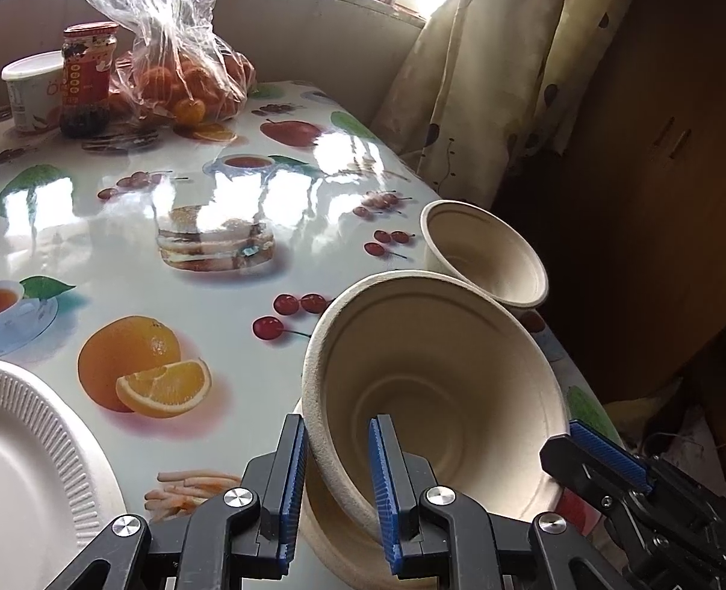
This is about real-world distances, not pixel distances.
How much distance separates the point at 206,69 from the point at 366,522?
1.577 feet

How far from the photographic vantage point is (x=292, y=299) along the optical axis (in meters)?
0.257

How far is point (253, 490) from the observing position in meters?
0.075

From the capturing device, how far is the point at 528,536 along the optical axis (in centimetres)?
6.5

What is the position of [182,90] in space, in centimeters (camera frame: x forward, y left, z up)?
(34.9, 20.4, 24.7)

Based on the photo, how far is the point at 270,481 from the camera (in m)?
0.080

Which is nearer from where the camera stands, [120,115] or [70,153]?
[70,153]

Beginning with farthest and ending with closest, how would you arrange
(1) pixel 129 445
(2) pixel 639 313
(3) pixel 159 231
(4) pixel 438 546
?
(2) pixel 639 313, (3) pixel 159 231, (1) pixel 129 445, (4) pixel 438 546

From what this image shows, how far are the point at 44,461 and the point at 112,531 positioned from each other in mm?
102

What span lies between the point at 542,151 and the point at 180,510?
3.607 feet

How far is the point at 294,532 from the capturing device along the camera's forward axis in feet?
0.233

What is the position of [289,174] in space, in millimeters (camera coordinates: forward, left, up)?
(375, 76, 129)

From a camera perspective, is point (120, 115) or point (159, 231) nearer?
point (159, 231)

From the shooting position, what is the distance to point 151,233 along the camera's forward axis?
0.249 meters

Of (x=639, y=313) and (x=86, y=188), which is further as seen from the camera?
(x=639, y=313)

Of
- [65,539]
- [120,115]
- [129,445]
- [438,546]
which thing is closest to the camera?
[438,546]

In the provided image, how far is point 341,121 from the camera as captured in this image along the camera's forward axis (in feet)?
1.688

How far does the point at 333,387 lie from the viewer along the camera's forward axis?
0.151 meters

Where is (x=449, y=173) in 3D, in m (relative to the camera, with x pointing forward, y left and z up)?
(0.603, -0.149, 0.210)

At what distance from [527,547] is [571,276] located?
0.995m

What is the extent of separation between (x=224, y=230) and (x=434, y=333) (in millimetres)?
191

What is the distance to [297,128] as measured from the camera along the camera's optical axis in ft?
1.531

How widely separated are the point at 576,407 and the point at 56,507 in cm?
38.4
